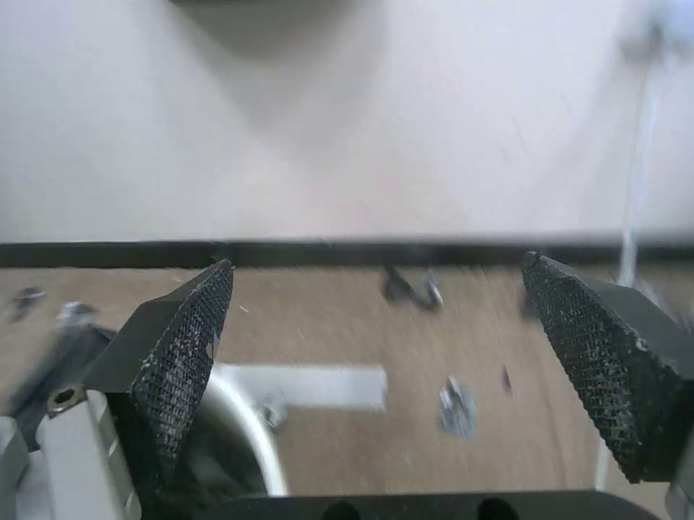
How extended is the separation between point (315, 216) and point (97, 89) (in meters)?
0.358

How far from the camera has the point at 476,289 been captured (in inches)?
24.01

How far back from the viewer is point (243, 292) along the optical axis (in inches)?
26.62

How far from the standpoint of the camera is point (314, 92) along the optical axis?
489 millimetres

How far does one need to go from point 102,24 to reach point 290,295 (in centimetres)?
41.3

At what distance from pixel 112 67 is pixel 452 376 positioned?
60.0 cm

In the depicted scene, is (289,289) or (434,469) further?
(289,289)

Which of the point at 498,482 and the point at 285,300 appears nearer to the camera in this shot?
the point at 498,482

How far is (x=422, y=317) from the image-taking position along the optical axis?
1.947ft

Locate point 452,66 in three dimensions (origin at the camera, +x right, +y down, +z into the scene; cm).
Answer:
(13.5, -18.9, 44.9)

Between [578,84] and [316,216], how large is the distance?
1.355 ft

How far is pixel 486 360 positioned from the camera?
1.782ft

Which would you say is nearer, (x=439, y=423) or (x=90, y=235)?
(x=439, y=423)

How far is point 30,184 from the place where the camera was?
0.634 meters

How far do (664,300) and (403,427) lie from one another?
0.455 meters

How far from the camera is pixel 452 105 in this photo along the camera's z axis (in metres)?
0.480

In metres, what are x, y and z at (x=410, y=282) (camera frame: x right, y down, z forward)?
(0.113, 0.029, 0.629)

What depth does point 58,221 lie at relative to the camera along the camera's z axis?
683mm

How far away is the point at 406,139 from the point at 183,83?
32.6 cm

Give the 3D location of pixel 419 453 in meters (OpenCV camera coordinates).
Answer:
(0.101, 0.202, 0.487)

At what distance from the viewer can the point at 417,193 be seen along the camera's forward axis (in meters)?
0.571
